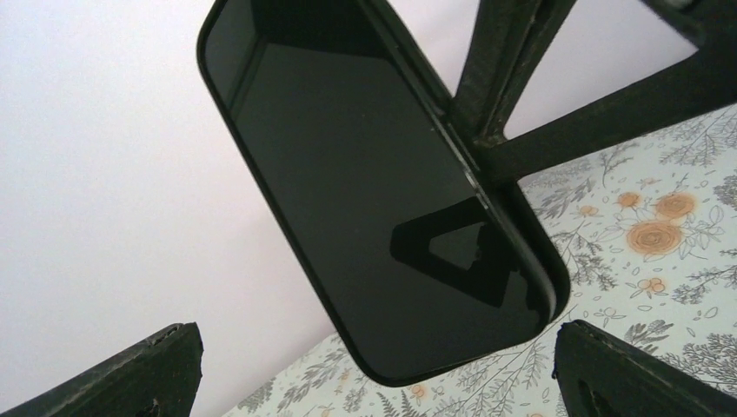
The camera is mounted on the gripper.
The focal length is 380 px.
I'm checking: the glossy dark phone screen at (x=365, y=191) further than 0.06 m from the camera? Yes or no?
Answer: yes
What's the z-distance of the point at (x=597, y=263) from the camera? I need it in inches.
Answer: around 13.4 in
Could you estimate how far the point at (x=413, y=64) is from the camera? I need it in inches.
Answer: around 4.0 in
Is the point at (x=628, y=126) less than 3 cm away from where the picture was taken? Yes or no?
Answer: no
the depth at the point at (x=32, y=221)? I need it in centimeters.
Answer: around 33.0 cm
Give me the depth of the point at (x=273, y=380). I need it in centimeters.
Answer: around 46.5 cm
